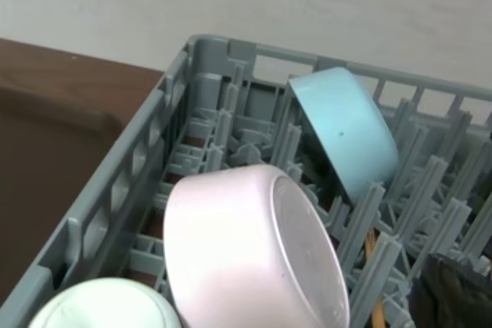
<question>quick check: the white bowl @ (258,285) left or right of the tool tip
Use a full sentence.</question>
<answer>Compared with the jaws, the white bowl @ (258,285) is off to the right.</answer>
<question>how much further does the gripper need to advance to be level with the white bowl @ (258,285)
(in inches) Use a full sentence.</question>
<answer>For the fingertips to be even with the white bowl @ (258,285), the arm must advance 2.9 in.</answer>
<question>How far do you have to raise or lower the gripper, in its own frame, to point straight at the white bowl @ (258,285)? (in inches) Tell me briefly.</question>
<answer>Shift 2.6 in down.</answer>
